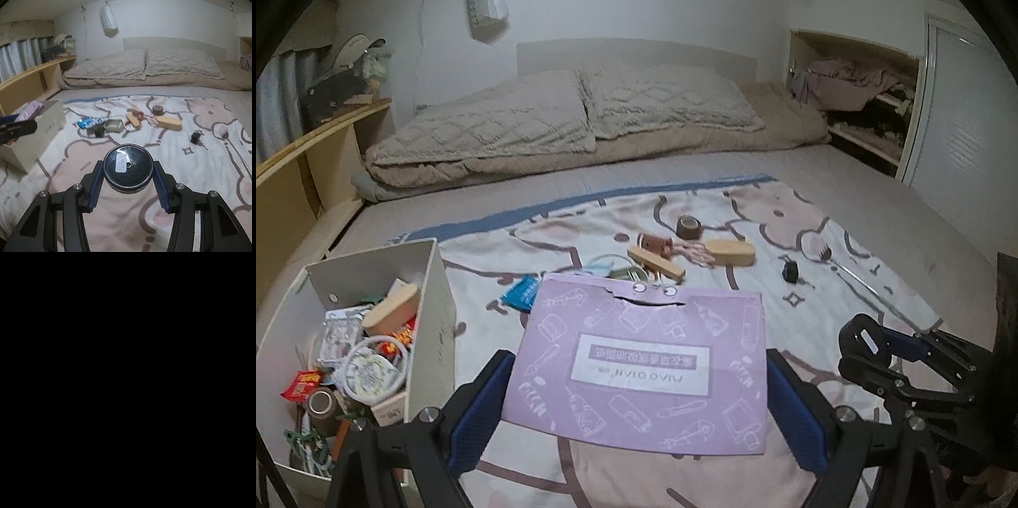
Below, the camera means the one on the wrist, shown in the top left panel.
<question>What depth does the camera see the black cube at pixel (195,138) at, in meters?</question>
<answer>0.290 meters</answer>
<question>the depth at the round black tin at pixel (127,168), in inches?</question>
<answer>4.0 inches</answer>
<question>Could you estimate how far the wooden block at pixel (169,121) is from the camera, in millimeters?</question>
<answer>368 millimeters</answer>
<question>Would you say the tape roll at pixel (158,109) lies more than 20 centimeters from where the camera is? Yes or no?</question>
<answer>yes</answer>
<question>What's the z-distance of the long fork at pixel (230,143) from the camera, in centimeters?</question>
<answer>26.0 centimeters</answer>
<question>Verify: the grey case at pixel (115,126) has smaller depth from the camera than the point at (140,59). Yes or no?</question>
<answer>yes</answer>
